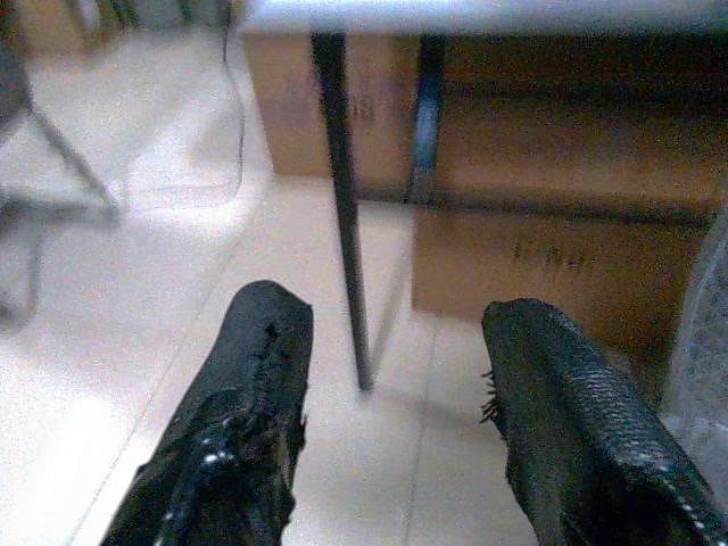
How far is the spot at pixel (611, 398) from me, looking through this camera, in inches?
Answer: 2.5 in.
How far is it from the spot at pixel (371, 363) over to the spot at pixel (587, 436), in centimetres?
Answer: 87.6 cm.
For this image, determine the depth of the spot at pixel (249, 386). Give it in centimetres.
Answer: 6.4 cm.
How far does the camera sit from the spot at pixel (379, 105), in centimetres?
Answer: 104.0 cm.
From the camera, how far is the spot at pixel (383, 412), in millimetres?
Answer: 859 mm.
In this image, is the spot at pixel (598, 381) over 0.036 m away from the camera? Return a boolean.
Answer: True
